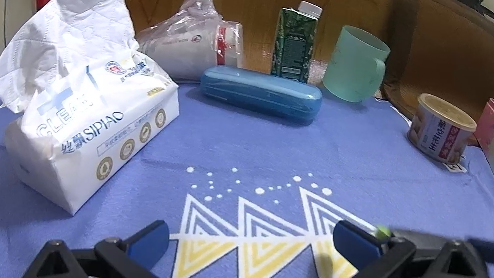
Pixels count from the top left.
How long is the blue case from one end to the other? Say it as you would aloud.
one hundred forty-one millimetres

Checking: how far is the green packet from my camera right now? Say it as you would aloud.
two hundred seventy-nine millimetres

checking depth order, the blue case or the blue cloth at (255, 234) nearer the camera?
the blue cloth

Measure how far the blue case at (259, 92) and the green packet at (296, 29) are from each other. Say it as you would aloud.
ninety-one millimetres

